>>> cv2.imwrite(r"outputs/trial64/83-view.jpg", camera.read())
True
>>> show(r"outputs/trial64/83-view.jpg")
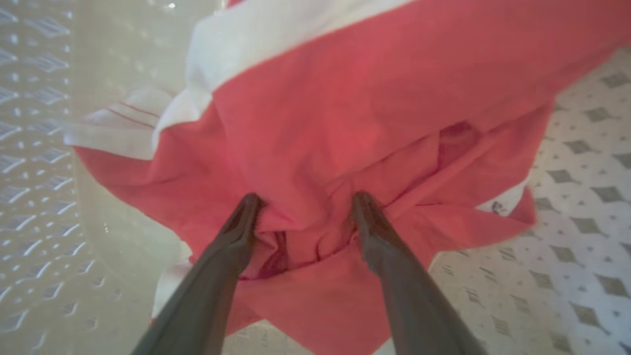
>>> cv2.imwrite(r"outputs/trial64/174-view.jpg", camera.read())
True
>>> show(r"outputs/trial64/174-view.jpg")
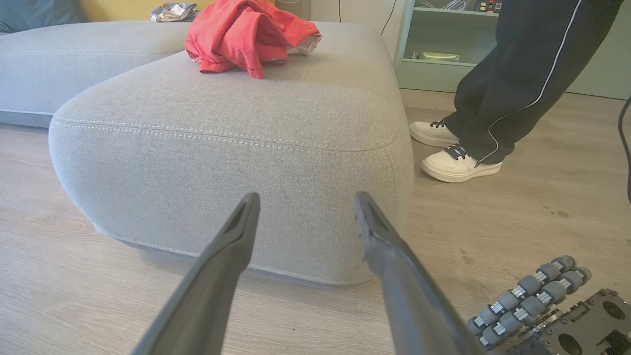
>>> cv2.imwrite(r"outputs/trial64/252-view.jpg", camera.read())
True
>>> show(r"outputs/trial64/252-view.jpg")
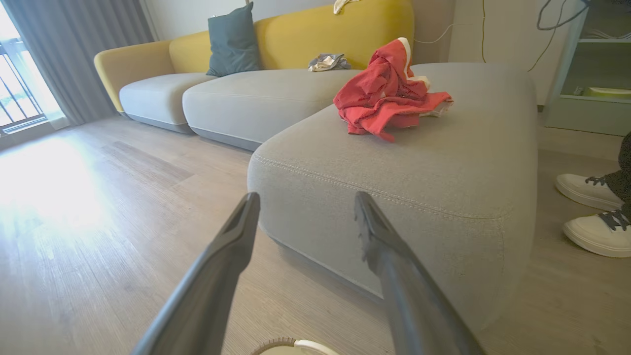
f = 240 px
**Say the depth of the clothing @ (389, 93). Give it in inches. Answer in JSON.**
{"value_in": 18}

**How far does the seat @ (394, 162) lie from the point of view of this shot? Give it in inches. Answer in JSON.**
{"value_in": 16}

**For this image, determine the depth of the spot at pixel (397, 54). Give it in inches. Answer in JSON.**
{"value_in": 18}

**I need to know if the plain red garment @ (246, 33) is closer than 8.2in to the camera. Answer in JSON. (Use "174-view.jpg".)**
{"value": false}

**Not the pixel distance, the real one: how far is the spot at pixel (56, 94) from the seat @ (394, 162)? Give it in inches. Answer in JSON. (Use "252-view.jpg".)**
{"value_in": 138}

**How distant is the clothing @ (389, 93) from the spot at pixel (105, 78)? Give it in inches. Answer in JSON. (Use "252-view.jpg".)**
{"value_in": 107}

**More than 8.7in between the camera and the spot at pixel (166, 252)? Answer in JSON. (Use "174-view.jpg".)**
{"value": true}

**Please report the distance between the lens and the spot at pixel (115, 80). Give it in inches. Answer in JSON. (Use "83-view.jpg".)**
{"value_in": 4}

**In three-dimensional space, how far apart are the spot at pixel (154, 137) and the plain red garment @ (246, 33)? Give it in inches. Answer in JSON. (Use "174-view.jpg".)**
{"value_in": 7}

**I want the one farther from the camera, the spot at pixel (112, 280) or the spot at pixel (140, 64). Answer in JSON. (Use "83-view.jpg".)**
{"value": "spot at pixel (112, 280)"}

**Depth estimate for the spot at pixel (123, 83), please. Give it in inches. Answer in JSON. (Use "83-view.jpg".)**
{"value_in": 4}

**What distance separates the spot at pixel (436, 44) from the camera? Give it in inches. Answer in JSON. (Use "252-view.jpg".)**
{"value_in": 54}

